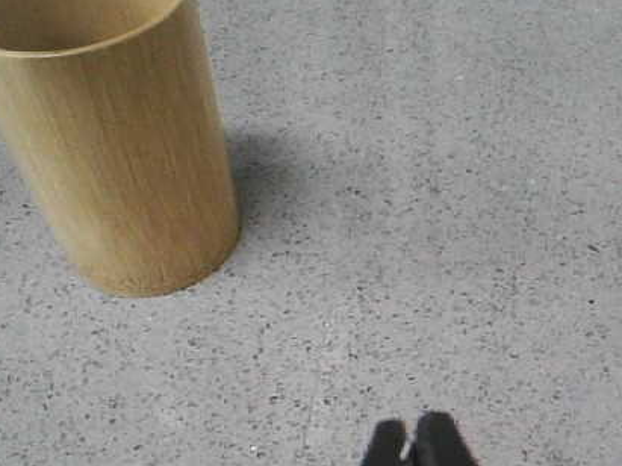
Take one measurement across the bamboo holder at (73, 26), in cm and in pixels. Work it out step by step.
Actual size ≈ 7.7 cm
Opposite edges: (15, 156), (206, 61)
Apparent size = √((206 − 15)² + (156 − 61)²) = 213 px
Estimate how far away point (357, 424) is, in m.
0.301
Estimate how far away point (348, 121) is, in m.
0.419
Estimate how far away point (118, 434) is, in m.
0.293
